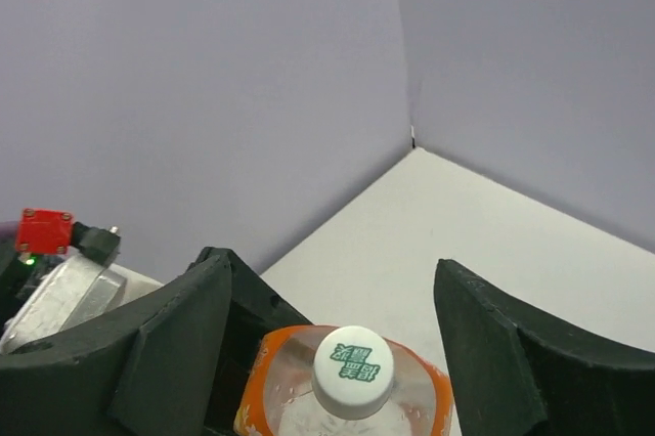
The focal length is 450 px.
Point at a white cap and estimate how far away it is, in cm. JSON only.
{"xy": [353, 361], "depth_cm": 16.2}
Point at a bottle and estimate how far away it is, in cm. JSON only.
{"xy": [344, 394], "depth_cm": 15.6}
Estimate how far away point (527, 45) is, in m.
0.699
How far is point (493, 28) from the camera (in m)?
0.722
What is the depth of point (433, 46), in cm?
84.0
